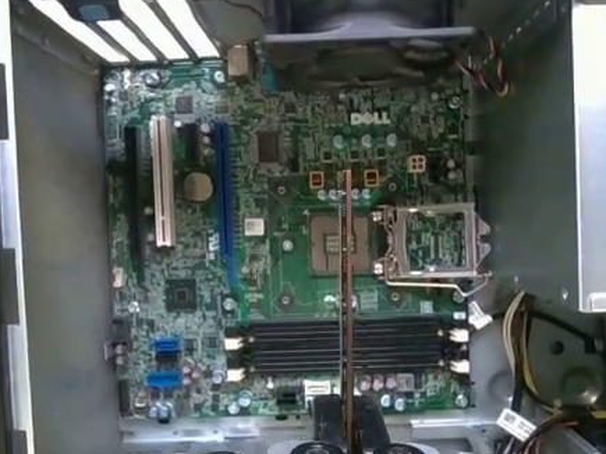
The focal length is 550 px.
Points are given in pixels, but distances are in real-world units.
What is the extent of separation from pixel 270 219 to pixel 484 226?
0.458 ft

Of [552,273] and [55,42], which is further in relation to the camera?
[55,42]

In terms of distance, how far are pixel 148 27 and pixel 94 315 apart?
0.181m

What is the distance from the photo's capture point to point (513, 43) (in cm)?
29.4

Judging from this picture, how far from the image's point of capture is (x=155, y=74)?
0.377 metres

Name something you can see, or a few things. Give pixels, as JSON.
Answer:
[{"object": "ram", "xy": [347, 294]}]

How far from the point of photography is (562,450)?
0.333 m

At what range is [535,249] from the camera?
276 mm

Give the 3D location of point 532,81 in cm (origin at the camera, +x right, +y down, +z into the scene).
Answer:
(11.5, -7.2, 27.4)

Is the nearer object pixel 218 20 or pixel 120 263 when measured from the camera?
pixel 218 20

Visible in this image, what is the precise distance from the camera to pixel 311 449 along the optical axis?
11.7 cm

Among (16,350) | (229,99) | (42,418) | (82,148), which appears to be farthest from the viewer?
(229,99)

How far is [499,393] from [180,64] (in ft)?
1.046

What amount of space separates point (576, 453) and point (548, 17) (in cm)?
24.2

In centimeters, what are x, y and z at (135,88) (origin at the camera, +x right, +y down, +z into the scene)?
(-11.4, -9.5, 37.9)

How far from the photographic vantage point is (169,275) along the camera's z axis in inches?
14.92

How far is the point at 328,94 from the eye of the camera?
37.4 centimetres

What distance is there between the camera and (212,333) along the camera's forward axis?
0.379 meters
